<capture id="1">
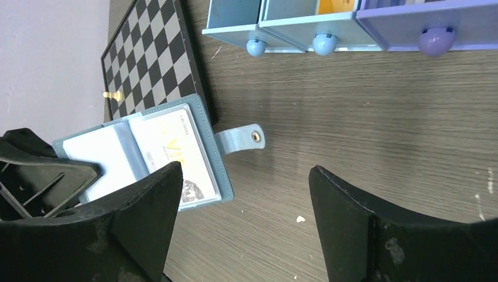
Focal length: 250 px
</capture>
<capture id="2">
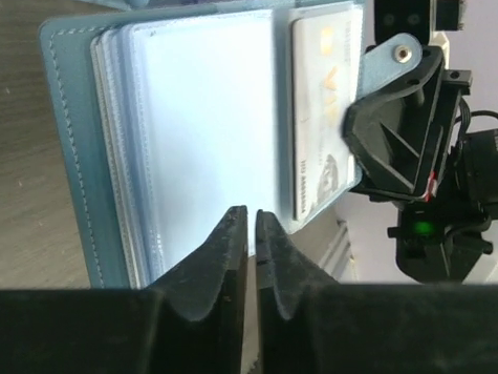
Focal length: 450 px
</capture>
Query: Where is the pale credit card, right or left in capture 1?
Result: left
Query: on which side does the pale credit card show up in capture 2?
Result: right
